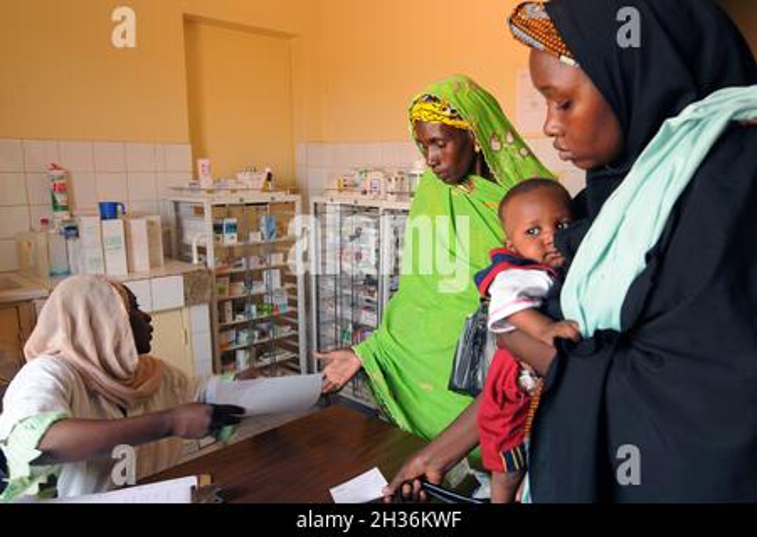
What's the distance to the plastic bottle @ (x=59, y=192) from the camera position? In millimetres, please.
2618 millimetres
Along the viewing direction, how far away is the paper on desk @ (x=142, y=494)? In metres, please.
1.18 metres
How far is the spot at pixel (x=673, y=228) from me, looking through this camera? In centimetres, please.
88 centimetres
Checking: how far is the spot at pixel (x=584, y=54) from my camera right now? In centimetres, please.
92 centimetres
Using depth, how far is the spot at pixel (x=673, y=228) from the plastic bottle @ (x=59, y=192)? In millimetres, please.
2264 millimetres
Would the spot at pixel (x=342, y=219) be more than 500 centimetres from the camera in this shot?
No
